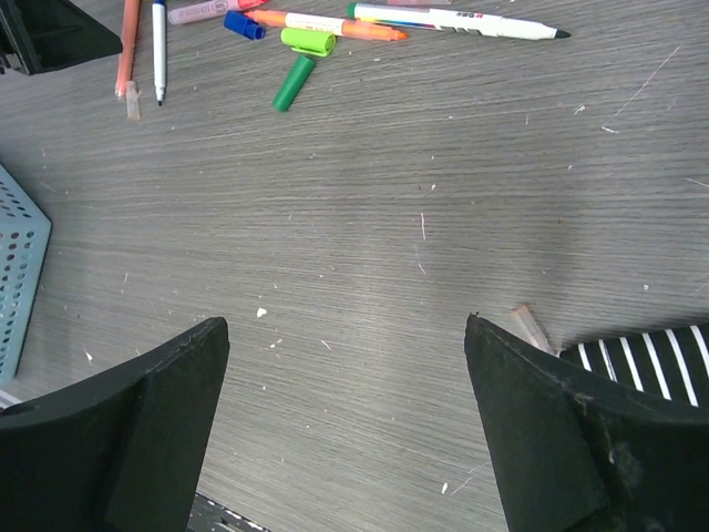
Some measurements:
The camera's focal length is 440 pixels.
Query: If I tell the robot to shift its gripper rightward in the camera frame, will that help it reach the little blue cap at pixel (237, 22)?
Result: no
Query: Which way should the black-and-white striped cloth at pixel (663, 362) slide to reach the nearer side edge of the photo, right or left?
Result: right
